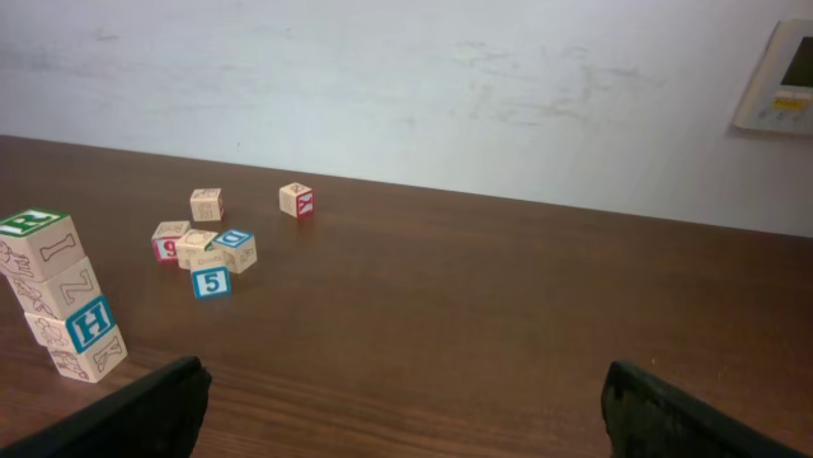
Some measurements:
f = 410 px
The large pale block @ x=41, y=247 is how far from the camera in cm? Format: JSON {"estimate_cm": 23.4}
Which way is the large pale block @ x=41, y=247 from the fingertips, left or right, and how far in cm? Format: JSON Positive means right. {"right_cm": -20.8}
